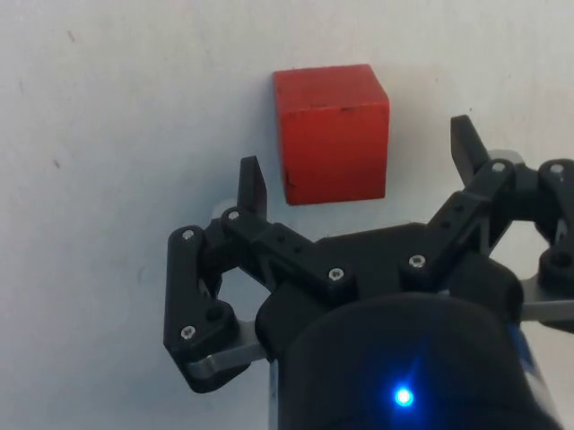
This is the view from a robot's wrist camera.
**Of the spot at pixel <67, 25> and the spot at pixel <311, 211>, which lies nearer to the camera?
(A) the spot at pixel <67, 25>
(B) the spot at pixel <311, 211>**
(A)

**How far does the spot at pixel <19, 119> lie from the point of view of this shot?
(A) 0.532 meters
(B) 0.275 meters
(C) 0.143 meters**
(B)

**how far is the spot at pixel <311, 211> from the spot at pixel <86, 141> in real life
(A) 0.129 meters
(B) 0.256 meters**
(A)

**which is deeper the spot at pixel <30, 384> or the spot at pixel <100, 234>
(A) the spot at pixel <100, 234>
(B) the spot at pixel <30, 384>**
(B)

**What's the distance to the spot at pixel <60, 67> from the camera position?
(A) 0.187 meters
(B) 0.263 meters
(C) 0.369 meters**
(B)

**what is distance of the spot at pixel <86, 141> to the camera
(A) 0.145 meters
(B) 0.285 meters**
(B)

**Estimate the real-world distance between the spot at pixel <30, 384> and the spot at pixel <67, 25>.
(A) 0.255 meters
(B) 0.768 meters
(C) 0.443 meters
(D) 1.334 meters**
(A)

